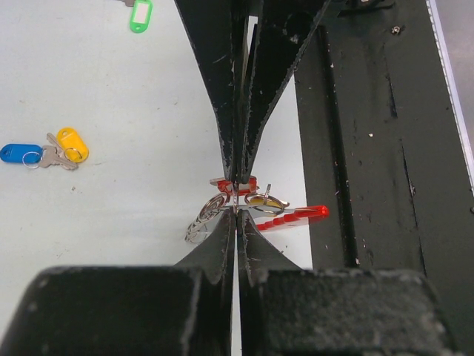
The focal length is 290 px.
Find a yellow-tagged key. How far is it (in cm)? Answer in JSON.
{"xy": [72, 144], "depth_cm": 31.4}
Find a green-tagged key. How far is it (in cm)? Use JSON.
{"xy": [141, 15], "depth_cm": 35.4}
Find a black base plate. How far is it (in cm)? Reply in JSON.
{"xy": [385, 163], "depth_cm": 29.4}
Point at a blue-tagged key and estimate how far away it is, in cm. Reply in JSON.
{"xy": [21, 153], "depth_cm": 31.6}
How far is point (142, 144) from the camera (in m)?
0.317
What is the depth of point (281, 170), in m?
0.302
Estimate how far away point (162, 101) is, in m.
0.328
